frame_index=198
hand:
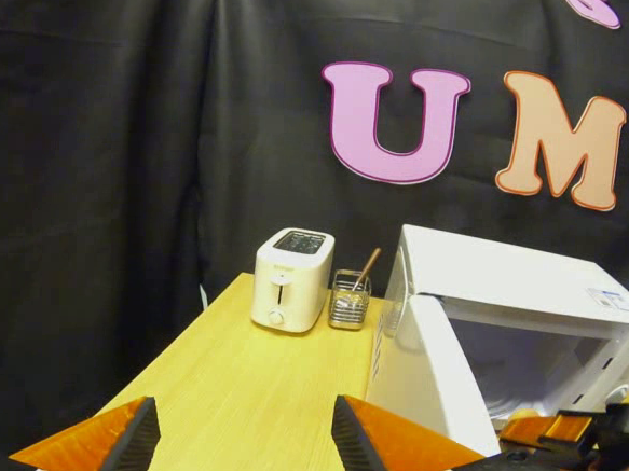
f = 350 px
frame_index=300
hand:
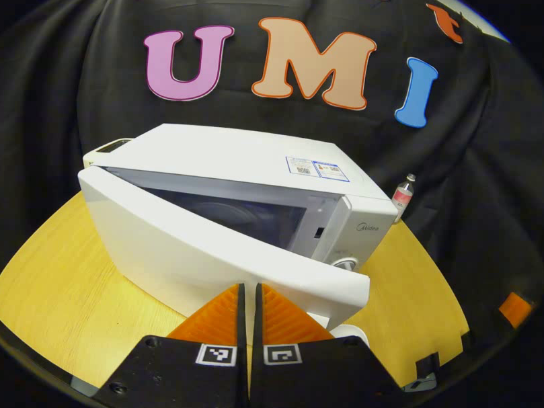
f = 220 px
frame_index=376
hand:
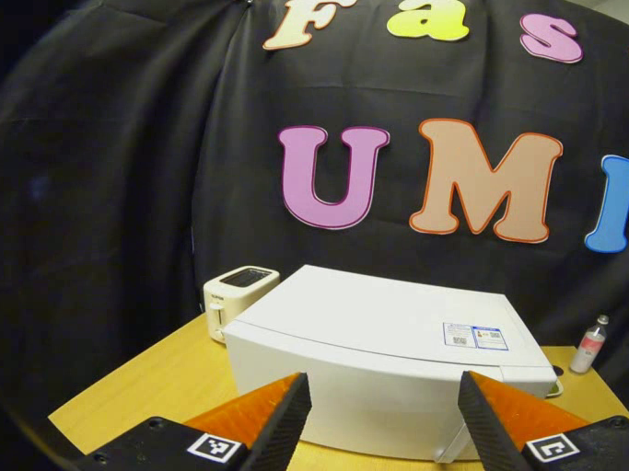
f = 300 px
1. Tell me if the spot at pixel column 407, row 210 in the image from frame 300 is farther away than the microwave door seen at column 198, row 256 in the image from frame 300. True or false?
true
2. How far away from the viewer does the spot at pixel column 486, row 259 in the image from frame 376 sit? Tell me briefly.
Depth: 62.1 centimeters.
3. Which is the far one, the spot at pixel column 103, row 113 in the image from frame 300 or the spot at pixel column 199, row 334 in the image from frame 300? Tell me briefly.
The spot at pixel column 103, row 113 in the image from frame 300 sits farther back.
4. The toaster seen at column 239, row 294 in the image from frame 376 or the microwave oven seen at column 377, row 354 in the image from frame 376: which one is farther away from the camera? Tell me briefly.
Looks like the toaster.
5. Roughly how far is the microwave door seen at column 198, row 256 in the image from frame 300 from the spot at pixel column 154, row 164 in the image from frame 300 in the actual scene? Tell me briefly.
~15.8 centimeters
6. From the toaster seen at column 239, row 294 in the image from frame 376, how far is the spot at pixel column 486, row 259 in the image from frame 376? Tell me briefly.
Estimated: 58.1 centimeters.
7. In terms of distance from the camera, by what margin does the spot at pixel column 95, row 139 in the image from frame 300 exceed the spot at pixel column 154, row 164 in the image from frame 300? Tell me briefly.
It's 34.3 centimeters deeper.
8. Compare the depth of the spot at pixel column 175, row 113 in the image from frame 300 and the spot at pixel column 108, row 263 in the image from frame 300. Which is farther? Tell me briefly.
That's the spot at pixel column 175, row 113 in the image from frame 300.
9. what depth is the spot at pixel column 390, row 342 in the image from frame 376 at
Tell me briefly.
About 31.5 centimeters.
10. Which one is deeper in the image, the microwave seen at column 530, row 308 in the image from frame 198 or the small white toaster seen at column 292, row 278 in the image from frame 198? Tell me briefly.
The small white toaster, I'd say.
